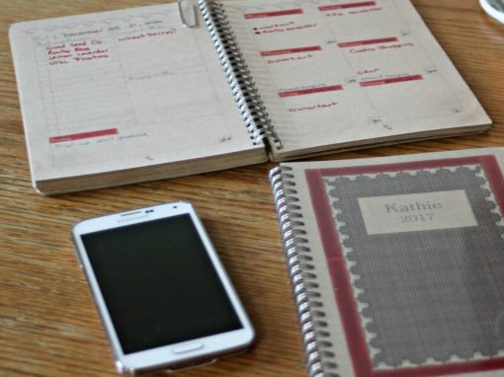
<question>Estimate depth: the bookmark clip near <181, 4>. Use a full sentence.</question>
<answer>The bookmark clip near <181, 4> is at a depth of 1077 mm.</answer>
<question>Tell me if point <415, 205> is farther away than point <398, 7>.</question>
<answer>no</answer>
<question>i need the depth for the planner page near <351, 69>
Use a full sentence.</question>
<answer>The planner page near <351, 69> is at a depth of 1004 mm.</answer>
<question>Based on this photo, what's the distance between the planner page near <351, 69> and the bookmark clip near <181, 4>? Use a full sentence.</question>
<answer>From the planner page near <351, 69> to the bookmark clip near <181, 4> it is 158 mm.</answer>
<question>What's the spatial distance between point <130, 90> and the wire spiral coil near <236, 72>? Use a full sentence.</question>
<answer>Between point <130, 90> and the wire spiral coil near <236, 72>, the distance is 75 mm.</answer>
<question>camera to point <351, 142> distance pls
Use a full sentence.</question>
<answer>From where the picture was taken, point <351, 142> is about 934 mm away.</answer>
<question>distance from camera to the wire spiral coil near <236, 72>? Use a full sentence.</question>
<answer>The wire spiral coil near <236, 72> lies at roughly 992 mm from the camera.</answer>
